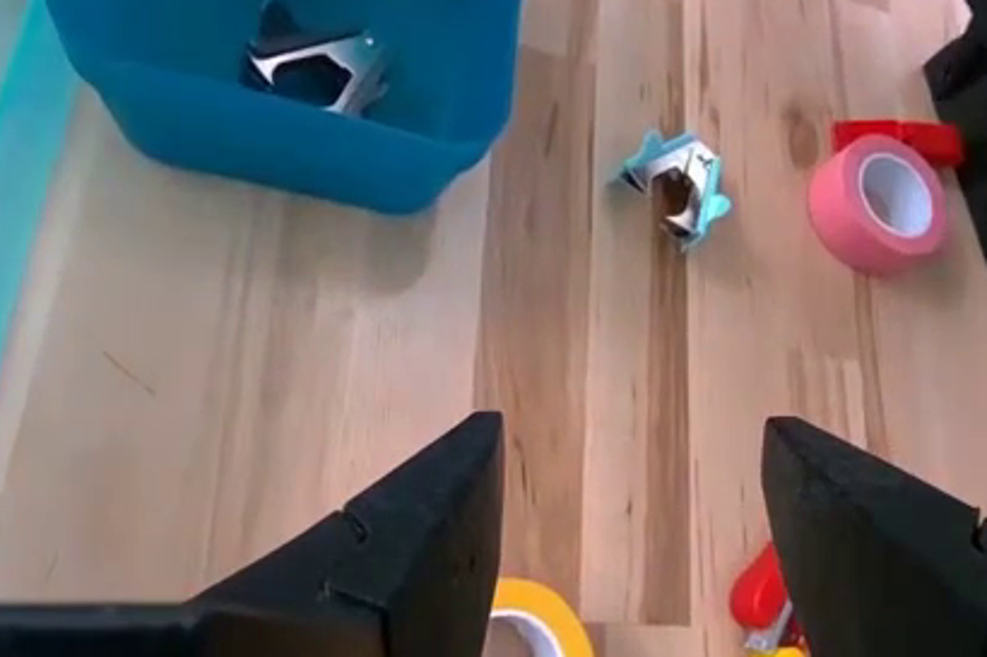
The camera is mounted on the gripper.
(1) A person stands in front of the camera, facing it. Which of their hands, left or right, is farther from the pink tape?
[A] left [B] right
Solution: B
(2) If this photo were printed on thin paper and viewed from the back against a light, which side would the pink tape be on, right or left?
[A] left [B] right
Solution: A
